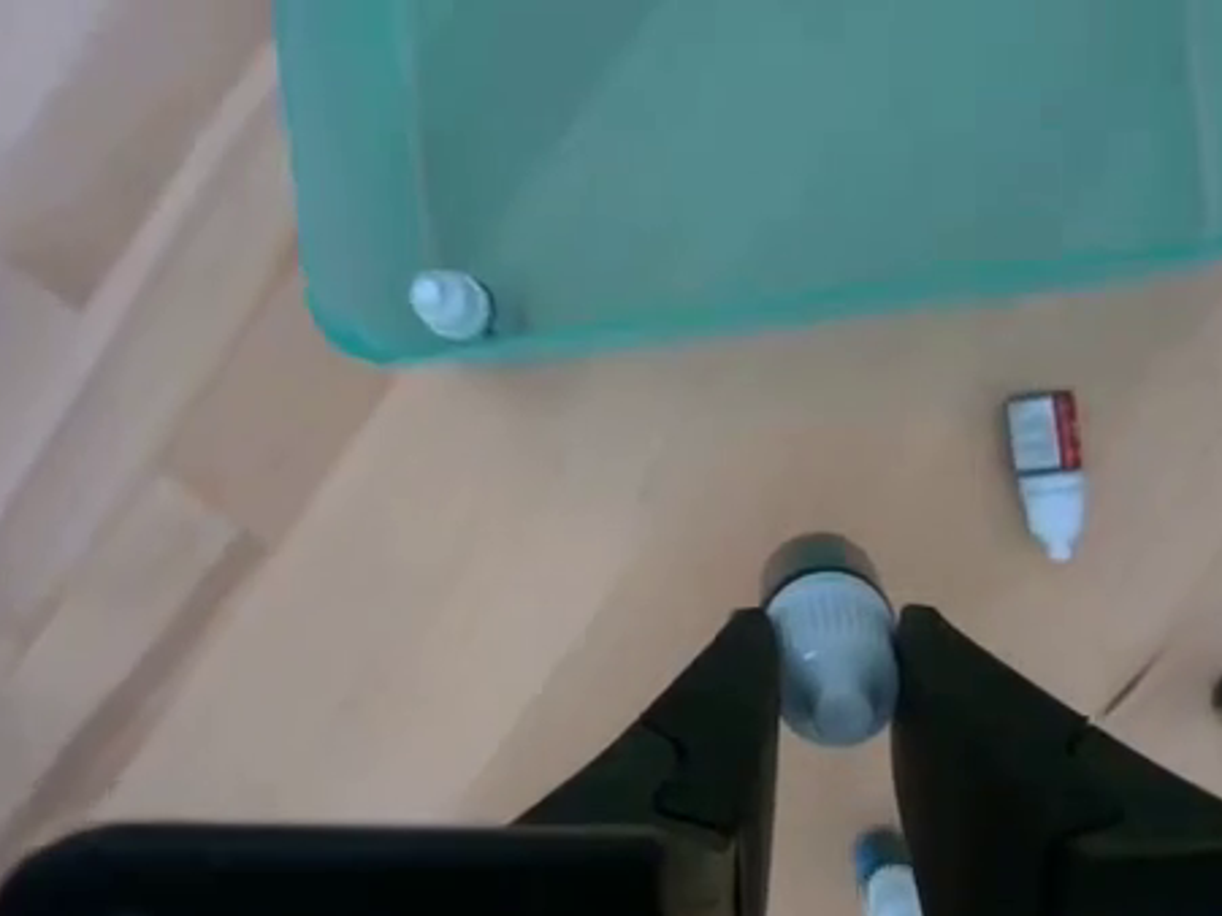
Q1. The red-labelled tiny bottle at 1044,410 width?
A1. In reality, the red-labelled tiny bottle at 1044,410 is 1.9 cm wide.

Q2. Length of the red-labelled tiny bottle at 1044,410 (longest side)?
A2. End to end, the red-labelled tiny bottle at 1044,410 spans about 4.9 cm.

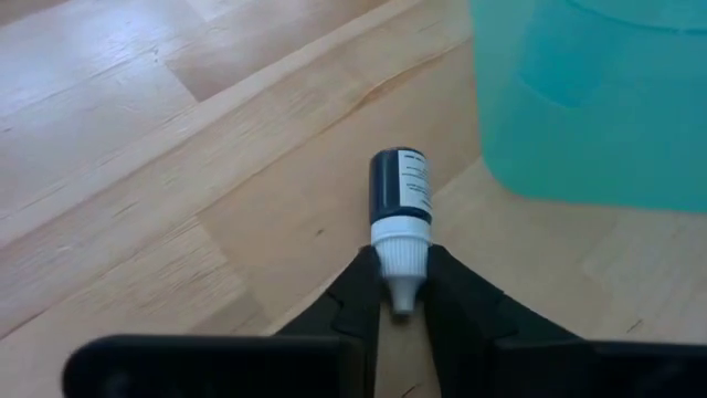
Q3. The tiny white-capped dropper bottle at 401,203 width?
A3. In reality, the tiny white-capped dropper bottle at 401,203 is 1.5 cm wide.

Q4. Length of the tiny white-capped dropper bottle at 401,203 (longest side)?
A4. End to end, the tiny white-capped dropper bottle at 401,203 spans about 4.5 cm.

